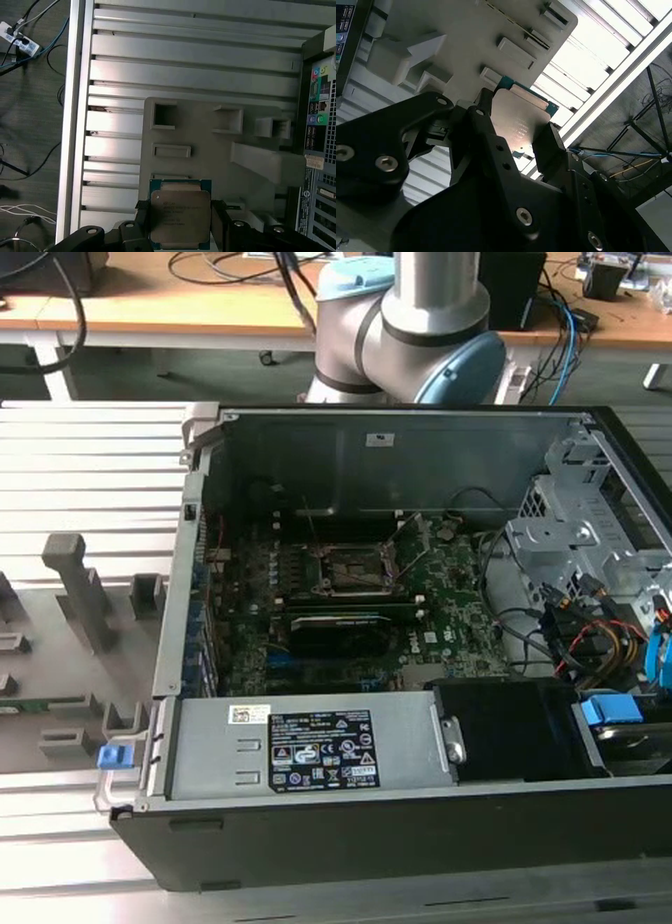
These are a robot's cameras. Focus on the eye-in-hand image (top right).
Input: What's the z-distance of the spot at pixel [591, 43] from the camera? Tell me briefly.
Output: That's 11.6 inches.
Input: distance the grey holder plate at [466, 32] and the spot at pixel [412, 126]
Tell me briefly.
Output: Close to 9.3 inches.
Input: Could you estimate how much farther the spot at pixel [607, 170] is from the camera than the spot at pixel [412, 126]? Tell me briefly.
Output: My estimate is 53.3 inches.
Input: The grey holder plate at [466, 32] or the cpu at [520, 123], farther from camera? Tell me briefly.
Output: The grey holder plate is the more distant one.
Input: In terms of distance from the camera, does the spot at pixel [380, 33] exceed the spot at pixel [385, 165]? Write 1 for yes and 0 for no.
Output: 1
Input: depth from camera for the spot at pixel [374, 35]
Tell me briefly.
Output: Around 11.5 inches.
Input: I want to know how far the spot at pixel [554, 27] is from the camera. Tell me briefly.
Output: Maybe 11.0 inches.
